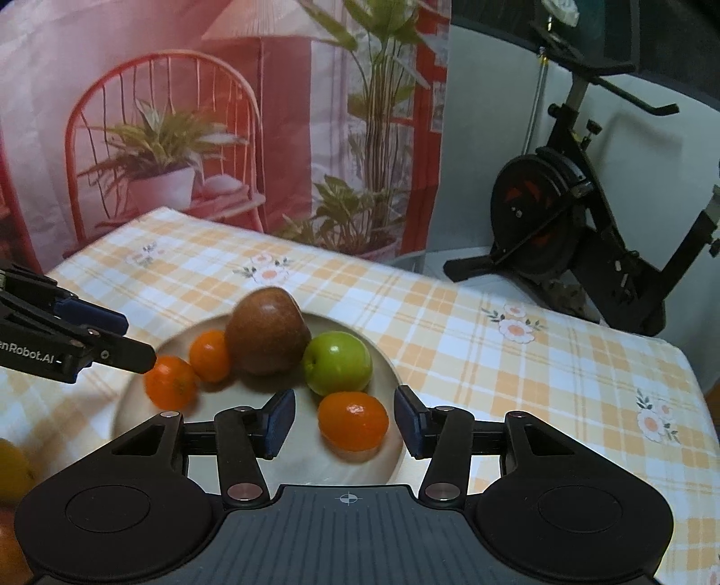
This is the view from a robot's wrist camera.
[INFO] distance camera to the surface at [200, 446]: 8 cm.
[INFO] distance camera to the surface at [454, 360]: 27 cm.
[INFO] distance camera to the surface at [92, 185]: 48 cm.
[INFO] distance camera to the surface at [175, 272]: 37 cm.
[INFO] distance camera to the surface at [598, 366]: 26 cm.
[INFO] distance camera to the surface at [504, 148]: 119 cm.
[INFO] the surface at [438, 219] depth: 134 cm.
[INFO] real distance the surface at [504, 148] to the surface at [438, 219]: 45 cm.
